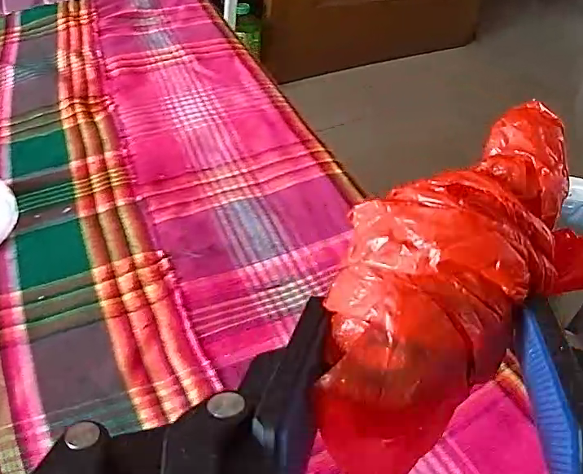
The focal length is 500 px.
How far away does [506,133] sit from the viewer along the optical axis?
0.137 m

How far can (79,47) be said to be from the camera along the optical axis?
13.18 inches

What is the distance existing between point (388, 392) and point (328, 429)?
0.015 m

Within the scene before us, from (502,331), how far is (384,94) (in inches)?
49.52

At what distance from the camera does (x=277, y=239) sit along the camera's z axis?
0.759 feet

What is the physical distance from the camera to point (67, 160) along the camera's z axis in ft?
0.841

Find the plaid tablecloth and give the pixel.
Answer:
[147, 190]

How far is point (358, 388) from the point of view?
0.095 m

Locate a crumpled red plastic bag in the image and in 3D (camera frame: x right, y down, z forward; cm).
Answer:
[457,271], at (3.5, 0.8, 10.3)

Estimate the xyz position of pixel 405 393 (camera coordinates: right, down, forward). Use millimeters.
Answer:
(21, 32, 95)

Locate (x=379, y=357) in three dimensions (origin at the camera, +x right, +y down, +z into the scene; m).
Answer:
(0.017, 0.024, 0.096)

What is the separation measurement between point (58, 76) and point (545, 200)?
1.031ft

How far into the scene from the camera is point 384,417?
0.095 meters

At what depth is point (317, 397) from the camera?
0.315 ft

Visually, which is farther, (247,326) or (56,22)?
(56,22)

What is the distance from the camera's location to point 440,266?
0.104 metres

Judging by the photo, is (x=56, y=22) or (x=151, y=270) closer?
(x=151, y=270)

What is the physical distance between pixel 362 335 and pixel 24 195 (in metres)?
0.210

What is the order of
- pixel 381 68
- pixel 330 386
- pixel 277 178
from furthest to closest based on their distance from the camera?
1. pixel 381 68
2. pixel 277 178
3. pixel 330 386
